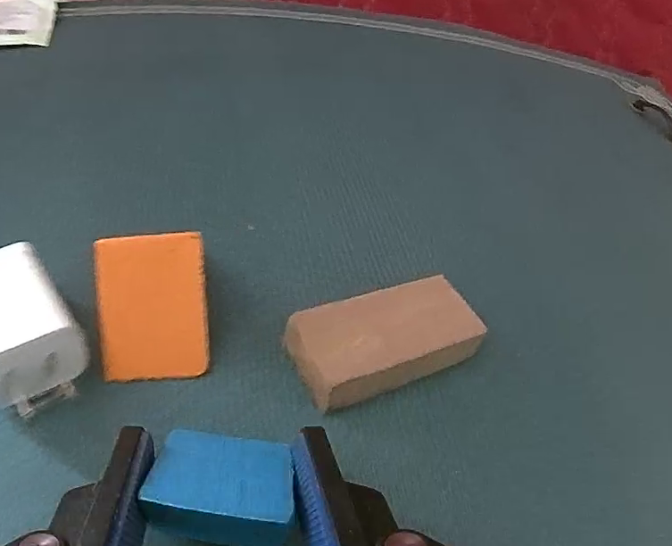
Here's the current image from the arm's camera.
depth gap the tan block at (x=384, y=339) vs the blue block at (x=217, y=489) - 2.4 inches
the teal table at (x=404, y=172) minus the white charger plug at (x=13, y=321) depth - 5.2 inches
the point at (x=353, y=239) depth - 8.3 inches
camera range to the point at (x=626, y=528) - 5.7 inches
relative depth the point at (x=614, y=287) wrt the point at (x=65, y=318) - 4.1 inches
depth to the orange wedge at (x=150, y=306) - 5.7 inches
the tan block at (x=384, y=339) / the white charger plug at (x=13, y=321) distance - 4.0 inches
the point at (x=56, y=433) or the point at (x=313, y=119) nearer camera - The point at (x=56, y=433)
